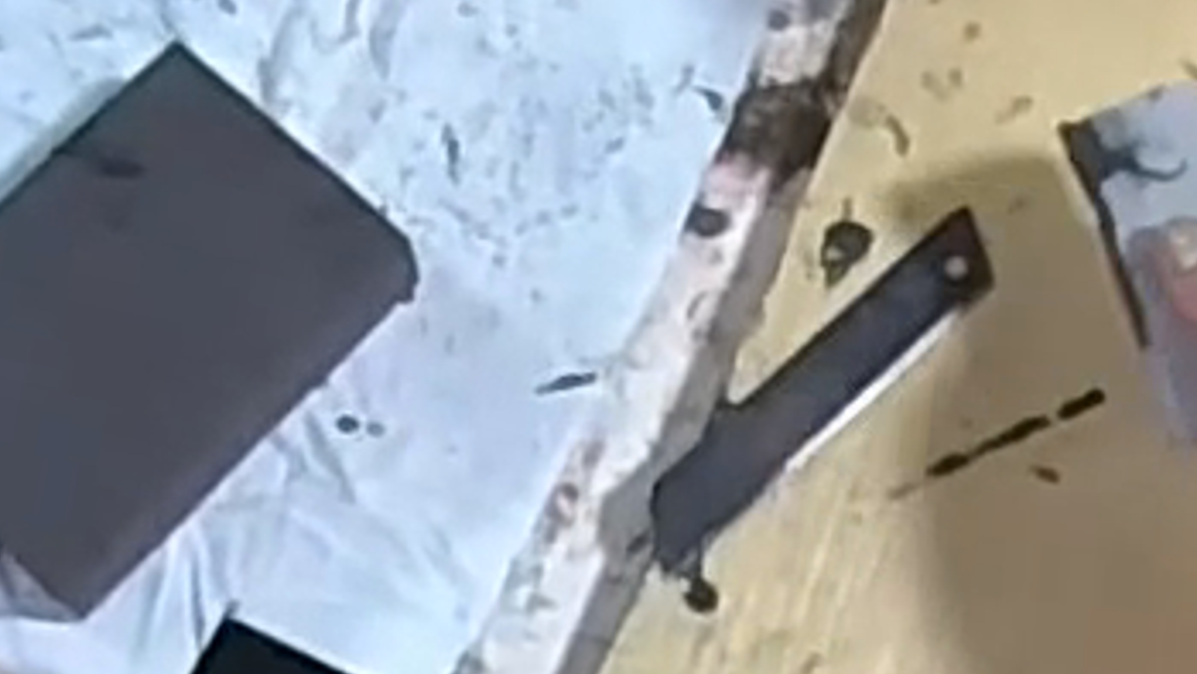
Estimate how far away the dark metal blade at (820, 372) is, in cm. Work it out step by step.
Endpoints: (649, 546), (978, 228)
Actual size: about 9.6 cm
Size in the image = sqrt((978 - 649)^2 + (546 - 228)^2) = 458 px
Focal length: about 2210 px
Distance from the camera = focal length * actual size / size in the image = 2210 * 9.6 / 458 = 46.3 cm
